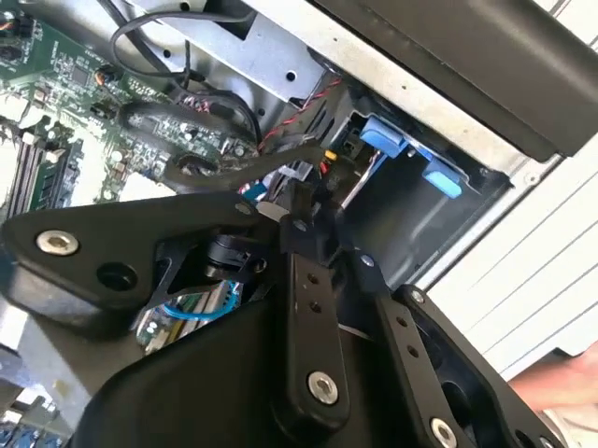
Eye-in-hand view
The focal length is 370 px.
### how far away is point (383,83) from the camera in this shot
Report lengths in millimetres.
In camera coordinates, point (383,83) has a depth of 126 millimetres.

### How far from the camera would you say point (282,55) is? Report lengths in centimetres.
In this image, the depth of point (282,55) is roughly 18.8 centimetres.

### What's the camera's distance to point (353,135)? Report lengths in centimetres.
In this image, the depth of point (353,135) is roughly 15.4 centimetres.

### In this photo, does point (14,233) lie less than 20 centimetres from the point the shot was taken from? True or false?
True.

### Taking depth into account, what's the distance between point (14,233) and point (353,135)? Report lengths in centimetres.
A string stretched from point (14,233) to point (353,135) would measure 12.1 centimetres.

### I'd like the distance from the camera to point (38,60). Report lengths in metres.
In camera coordinates, point (38,60) has a depth of 0.277 metres.

